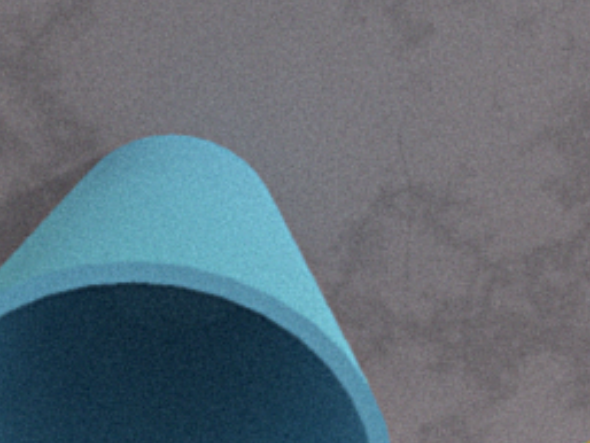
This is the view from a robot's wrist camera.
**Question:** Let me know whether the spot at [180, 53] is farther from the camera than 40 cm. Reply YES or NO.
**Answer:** NO

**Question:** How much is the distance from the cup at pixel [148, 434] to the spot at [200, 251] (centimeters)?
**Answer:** 8.3

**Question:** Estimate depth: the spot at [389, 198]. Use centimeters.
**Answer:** 24.3

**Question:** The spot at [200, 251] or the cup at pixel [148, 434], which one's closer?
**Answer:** spot at [200, 251]

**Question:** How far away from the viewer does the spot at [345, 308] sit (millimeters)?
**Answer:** 253

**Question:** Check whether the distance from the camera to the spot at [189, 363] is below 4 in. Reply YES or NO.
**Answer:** NO

